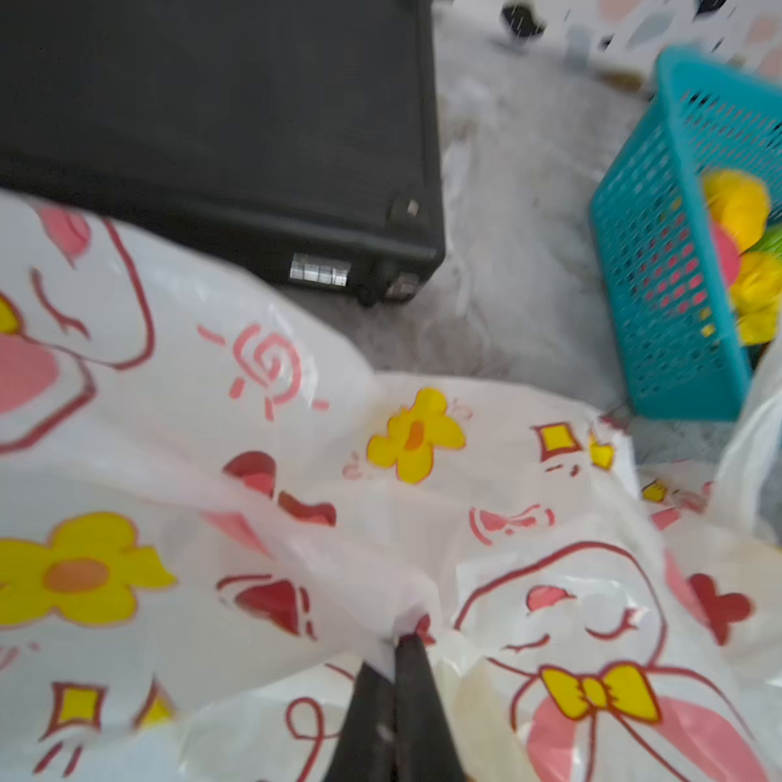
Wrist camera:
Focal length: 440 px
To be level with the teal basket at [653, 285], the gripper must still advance 25.3 cm.
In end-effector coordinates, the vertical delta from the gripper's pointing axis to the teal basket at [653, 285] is 1.8 cm up.
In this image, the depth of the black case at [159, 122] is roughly 20.1 cm.
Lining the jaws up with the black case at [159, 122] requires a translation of 11.1 cm left and 10.5 cm up.
